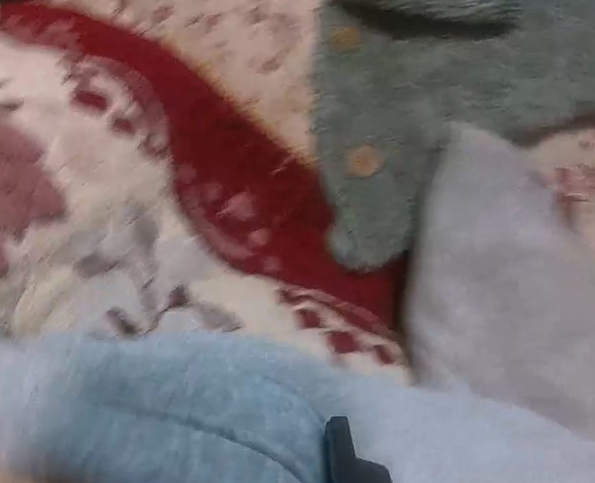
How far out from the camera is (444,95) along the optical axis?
32.5cm

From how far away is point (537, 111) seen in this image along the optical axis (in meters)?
0.305

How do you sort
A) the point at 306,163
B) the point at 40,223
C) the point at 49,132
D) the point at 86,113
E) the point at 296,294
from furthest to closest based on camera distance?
the point at 306,163 > the point at 296,294 > the point at 86,113 > the point at 49,132 > the point at 40,223

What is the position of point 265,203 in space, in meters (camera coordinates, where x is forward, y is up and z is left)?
(0.348, 0.032, 0.027)

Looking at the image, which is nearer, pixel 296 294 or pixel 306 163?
pixel 296 294

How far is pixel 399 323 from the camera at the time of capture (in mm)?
329

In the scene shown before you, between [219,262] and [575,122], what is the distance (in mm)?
378

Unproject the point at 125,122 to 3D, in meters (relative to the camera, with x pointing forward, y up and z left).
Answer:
(0.279, 0.092, 0.125)

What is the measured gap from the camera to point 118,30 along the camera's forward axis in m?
0.351

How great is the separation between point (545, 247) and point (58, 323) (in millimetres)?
329

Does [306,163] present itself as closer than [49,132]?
No

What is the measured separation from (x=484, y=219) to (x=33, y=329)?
29.6 centimetres

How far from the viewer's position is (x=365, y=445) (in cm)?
16.1

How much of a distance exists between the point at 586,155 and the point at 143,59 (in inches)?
17.17

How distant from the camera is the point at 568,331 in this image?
259mm

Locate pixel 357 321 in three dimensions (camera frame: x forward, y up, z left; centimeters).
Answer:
(31.9, -6.3, -4.8)

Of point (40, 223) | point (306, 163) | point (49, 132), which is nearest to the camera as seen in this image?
point (40, 223)

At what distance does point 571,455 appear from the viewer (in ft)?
0.638

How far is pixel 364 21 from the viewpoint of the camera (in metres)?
0.357

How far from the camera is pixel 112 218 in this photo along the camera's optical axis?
249 mm

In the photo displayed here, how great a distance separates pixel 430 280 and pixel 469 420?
108mm

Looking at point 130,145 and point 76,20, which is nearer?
point 130,145

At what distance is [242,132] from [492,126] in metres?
0.214
